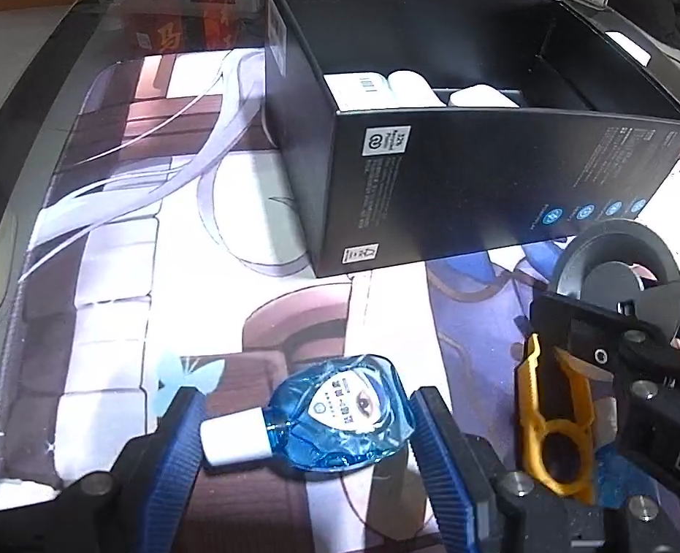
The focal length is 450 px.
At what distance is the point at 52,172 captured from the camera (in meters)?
0.186

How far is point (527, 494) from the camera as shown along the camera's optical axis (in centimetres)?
7.3

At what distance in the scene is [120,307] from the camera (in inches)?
5.95

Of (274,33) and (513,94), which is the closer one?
(274,33)

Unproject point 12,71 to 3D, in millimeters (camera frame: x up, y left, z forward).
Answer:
(651, 1012, 1022)

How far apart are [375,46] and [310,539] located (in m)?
0.219

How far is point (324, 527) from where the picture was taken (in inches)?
4.68

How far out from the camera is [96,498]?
2.59 inches

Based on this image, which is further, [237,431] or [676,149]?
[676,149]

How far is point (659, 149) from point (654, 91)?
38 mm

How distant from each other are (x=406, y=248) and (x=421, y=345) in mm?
36

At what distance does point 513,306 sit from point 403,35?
0.478ft

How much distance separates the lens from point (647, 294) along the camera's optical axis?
0.432ft

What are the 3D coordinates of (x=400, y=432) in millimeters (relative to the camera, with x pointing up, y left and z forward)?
(-40, -16, 110)

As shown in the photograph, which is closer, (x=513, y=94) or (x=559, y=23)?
(x=559, y=23)

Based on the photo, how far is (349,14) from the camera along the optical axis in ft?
0.630

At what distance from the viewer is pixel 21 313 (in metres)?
0.144

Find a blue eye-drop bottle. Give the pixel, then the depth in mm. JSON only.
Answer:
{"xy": [331, 423], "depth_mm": 109}
